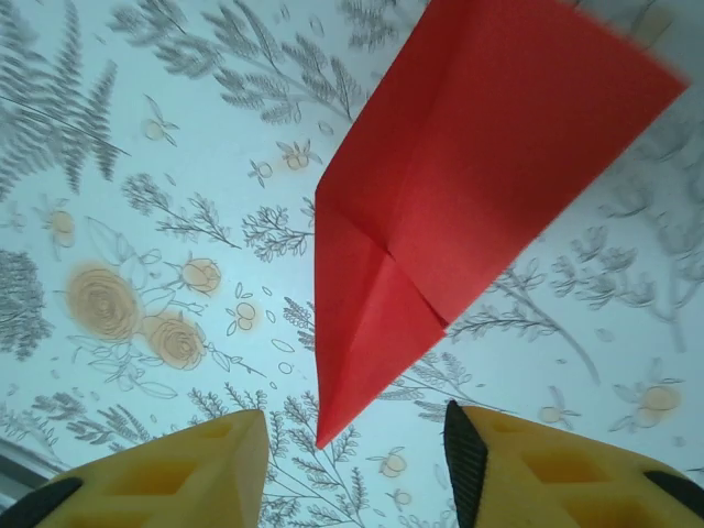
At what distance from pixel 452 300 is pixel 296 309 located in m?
0.07

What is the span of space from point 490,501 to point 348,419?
125mm

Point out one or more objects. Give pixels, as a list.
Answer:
- plane [462, 165]

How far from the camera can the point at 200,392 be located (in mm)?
213

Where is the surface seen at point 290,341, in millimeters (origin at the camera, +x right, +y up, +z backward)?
(-29, -36, -196)

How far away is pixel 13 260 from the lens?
213 millimetres

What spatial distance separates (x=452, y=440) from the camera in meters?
0.09

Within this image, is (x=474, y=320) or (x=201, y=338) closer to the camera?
(x=474, y=320)

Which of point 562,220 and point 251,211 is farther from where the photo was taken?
point 251,211

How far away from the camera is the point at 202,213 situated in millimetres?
188

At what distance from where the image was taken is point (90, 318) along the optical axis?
0.702 feet

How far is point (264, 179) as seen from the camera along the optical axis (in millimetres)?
179

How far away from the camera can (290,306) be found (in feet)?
0.63

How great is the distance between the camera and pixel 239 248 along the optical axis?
189 mm

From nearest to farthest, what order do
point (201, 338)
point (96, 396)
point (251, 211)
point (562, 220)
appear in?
point (562, 220)
point (251, 211)
point (201, 338)
point (96, 396)

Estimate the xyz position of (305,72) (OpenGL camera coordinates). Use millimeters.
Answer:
(-19, 74, -164)

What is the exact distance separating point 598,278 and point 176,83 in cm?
18.6

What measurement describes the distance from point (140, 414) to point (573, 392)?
0.694ft
